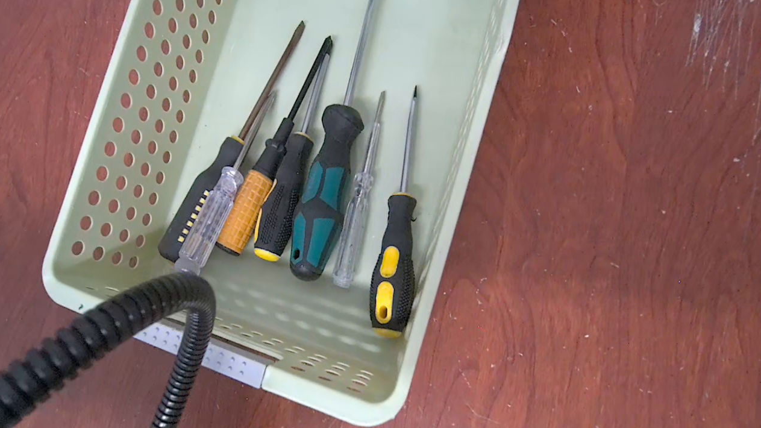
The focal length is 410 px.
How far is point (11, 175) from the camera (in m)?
0.35
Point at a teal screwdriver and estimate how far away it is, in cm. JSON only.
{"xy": [319, 210], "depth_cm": 25.4}
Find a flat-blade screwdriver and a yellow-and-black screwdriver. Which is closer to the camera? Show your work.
Flat-blade screwdriver: at (231, 147), depth ≈ 28.7 cm
Yellow-and-black screwdriver: at (391, 285), depth ≈ 24.1 cm
Comparison: 24.1 < 28.7
Closer: yellow-and-black screwdriver
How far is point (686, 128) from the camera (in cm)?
24.2
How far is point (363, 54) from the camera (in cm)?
29.0
